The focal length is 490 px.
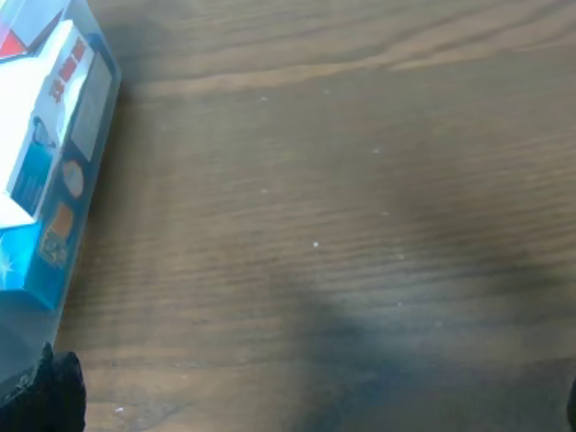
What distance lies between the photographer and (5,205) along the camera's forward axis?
21.4 cm

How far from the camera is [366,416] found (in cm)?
18.7

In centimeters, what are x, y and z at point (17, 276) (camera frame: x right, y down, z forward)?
(-11.4, 2.6, 21.7)

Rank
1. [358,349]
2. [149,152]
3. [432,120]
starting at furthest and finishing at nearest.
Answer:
[149,152], [432,120], [358,349]

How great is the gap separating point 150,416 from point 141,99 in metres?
0.195

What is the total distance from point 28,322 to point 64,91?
0.117 m

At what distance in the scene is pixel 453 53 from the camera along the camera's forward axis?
29.0 centimetres

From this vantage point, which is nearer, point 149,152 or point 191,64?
point 149,152

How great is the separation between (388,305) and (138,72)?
9.11 inches

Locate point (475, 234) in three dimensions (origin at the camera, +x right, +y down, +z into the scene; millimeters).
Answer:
(86, 8, 220)

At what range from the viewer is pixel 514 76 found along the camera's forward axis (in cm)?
27.0

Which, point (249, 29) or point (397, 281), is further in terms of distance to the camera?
point (249, 29)

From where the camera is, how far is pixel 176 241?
250 millimetres

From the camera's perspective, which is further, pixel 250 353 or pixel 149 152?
pixel 149 152

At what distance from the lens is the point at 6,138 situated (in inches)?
8.79

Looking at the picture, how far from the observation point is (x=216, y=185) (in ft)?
0.872

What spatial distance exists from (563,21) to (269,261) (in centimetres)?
23.3

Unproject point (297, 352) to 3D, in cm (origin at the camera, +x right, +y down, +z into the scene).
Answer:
(0.4, 5.7, 20.6)

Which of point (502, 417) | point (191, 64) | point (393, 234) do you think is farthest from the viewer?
point (191, 64)

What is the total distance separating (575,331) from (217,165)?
19.0cm

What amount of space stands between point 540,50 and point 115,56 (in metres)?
0.276

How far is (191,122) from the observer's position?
0.297 meters

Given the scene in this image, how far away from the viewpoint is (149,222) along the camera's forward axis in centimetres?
26.0
